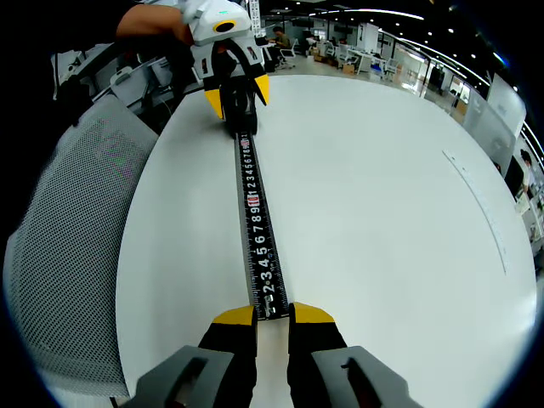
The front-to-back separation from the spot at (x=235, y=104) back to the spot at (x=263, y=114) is 5.2 cm.
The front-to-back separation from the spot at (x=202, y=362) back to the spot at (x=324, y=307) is 7.9 cm.
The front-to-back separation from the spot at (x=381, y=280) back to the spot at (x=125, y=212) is 7.6 cm.
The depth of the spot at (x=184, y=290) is 13.4 cm.
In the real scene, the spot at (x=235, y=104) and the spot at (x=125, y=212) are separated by 23.2 cm, point to point.
